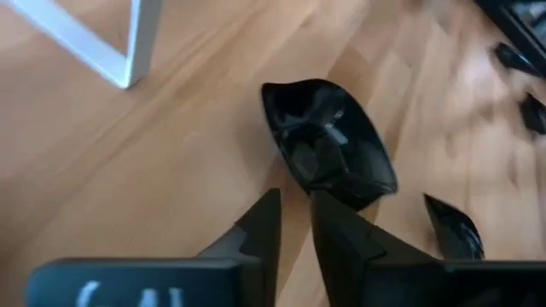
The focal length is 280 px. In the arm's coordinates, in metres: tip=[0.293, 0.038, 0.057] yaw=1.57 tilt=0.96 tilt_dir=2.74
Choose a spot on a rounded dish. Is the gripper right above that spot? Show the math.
Rounded dish: at (328, 142)
Spot straight below the gripper: (243, 234)
Offset right in the image ≈ 0.039 m
Offset up in the image ≈ 0.053 m
Image right, in the arm's axes = (cos(yaw), sin(yaw)) = (cos(1.57), sin(1.57)) = (0.001, 1.000)
Image up, in the arm's axes = (-sin(yaw), cos(yaw)) = (-1.000, 0.001)
Move = offset right · image right + offset up · image up = 0.039 · (0.001, 1.000) + 0.053 · (-1.000, 0.001) = (-0.053, 0.039) m
New position = tip + move = (0.293, 0.038) + (-0.053, 0.039) = (0.240, 0.077) m
Distance to move = √((-0.053)² + 0.039²) = 0.066 m
Lined up (within 0.02 m)? 0.066 ≥ 0.02, so no
